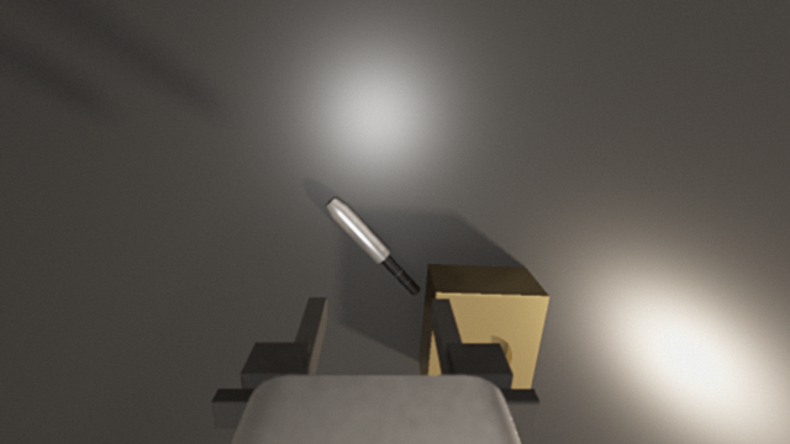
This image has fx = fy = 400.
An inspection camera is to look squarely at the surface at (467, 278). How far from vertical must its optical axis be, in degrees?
90
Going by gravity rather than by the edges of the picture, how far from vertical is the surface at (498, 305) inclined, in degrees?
90
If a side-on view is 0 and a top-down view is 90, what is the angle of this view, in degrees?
71
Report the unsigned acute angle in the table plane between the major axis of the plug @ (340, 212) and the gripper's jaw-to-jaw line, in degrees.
48
